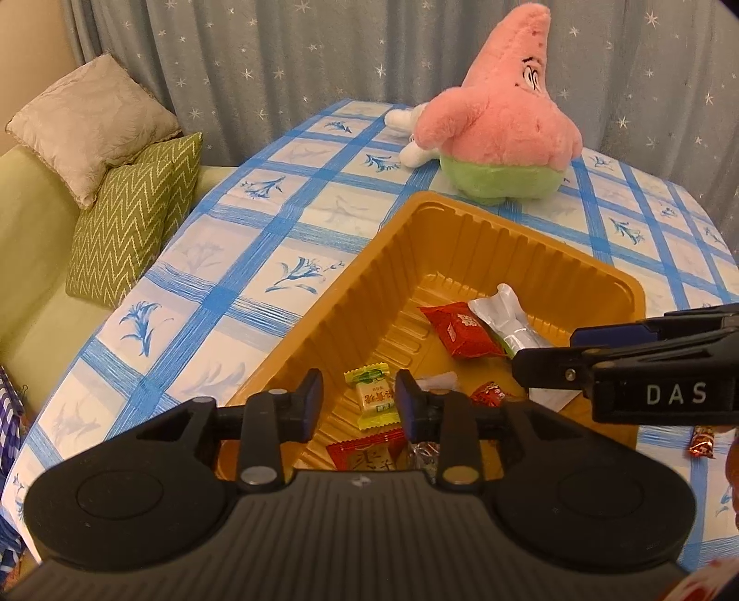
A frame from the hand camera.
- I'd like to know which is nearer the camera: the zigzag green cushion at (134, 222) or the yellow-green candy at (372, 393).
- the yellow-green candy
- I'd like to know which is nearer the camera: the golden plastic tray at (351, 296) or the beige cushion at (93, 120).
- the golden plastic tray
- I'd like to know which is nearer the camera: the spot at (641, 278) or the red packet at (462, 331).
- the red packet at (462, 331)
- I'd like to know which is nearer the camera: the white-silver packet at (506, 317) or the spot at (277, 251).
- the white-silver packet at (506, 317)
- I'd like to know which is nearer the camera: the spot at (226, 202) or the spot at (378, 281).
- the spot at (378, 281)
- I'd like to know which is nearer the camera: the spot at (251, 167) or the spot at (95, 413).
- the spot at (95, 413)
